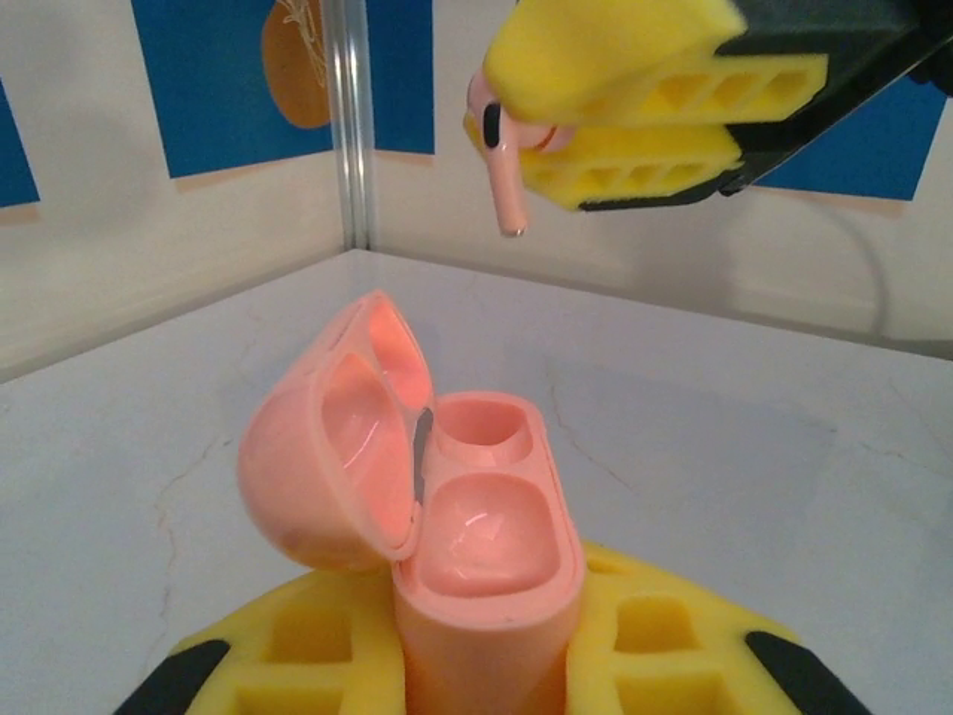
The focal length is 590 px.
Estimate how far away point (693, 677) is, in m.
0.056
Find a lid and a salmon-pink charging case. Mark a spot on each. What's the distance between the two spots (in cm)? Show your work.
Lid: pixel (325, 453), depth: about 5.5 cm
Salmon-pink charging case: pixel (487, 562), depth: about 6.7 cm
Offset across the image: about 2.1 cm
Depth offset = 6.7 - 5.5 = 1.2 cm
Straight-line distance = sqrt(offset across the image^2 + depth offset^2) = sqrt(2.1^2 + 1.2^2) = 2.4 cm
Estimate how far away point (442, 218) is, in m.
0.794
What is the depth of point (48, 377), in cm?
47.9
